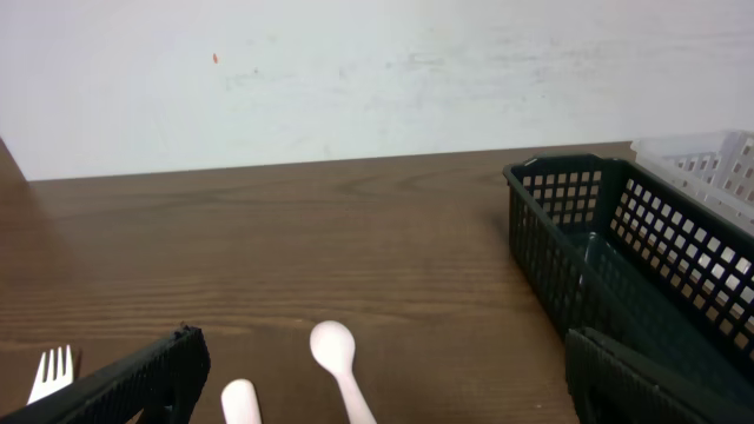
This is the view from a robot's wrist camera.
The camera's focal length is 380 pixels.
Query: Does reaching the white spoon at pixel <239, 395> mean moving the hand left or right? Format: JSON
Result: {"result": "left"}
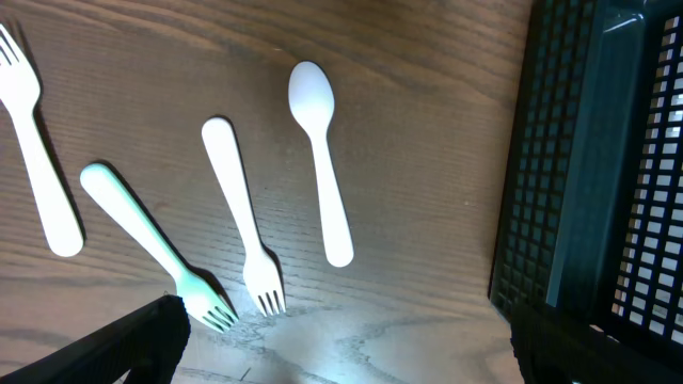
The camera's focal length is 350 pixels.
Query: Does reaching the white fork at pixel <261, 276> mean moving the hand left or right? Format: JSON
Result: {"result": "left"}
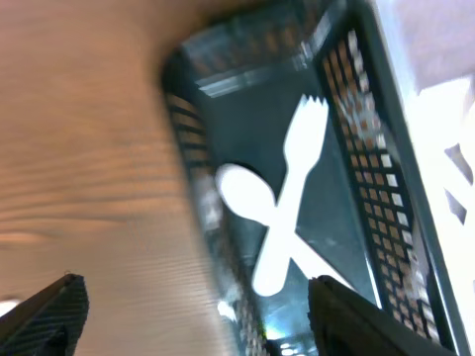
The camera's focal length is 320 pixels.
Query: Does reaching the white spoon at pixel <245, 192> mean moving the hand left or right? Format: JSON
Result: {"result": "right"}
